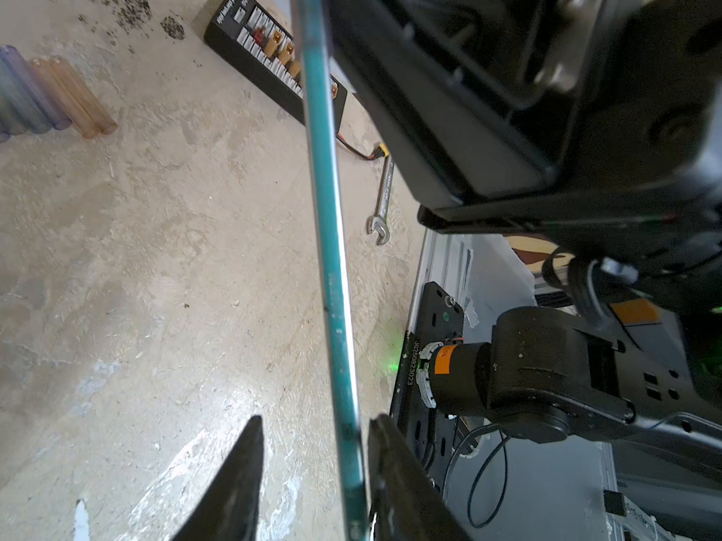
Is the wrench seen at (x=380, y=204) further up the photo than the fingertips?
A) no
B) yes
B
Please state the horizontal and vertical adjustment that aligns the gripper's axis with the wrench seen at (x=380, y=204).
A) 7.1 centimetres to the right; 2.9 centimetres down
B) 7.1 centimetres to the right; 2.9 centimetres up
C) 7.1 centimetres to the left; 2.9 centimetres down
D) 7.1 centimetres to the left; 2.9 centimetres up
A
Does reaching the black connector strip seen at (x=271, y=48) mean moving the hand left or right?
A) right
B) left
B
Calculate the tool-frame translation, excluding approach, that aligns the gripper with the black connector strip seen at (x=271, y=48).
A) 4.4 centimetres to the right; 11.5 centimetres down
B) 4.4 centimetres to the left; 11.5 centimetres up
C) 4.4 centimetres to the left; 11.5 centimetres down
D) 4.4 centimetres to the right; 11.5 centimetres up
B
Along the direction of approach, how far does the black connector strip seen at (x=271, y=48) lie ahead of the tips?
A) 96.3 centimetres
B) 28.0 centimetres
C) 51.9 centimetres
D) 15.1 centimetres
B
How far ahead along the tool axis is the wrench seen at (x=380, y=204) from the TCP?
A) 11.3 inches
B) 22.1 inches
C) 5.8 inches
A
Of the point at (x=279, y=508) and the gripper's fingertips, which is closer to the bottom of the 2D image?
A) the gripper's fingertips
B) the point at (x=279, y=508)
B
